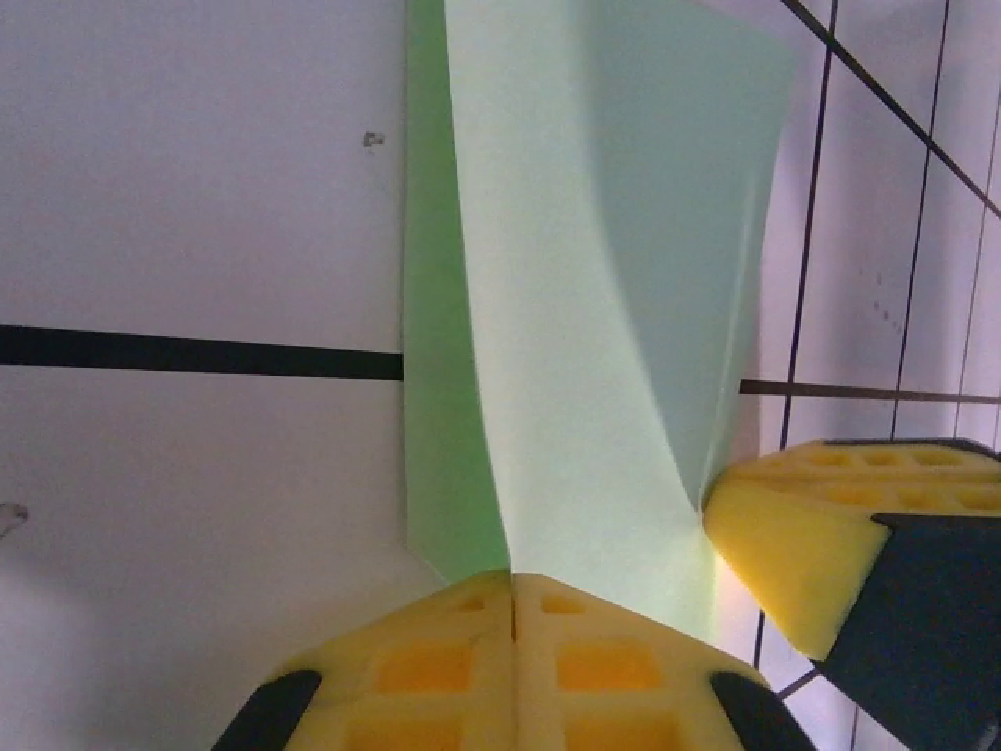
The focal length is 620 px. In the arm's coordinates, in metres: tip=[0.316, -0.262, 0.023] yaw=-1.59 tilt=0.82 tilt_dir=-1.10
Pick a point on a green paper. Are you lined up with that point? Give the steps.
Green paper: pixel (454, 517)
Spot straight below the gripper: (452, 577)
Error right in the picture ≈ 0.001 m
Error up in the picture ≈ 0.010 m
Picture right, in the arm's axes = (cos(yaw), sin(yaw)) = (cos(-1.59), sin(-1.59)) = (-0.019, -1.000)
Picture up, in the arm's axes = (-sin(yaw), cos(yaw)) = (1.000, -0.019)
Move = error right * picture right + error up * picture up = 0.001 * (-0.019, -1.000) + 0.010 * (1.000, -0.019) = (0.010, -0.001) m
New position = tip + move = (0.316, -0.262) + (0.010, -0.001) = (0.326, -0.263) m
Distance to move = sqrt(0.010^2 + (-0.001)^2) = 0.010 m
Lined up (within 0.02 m)? 0.010 < 0.02, so yes
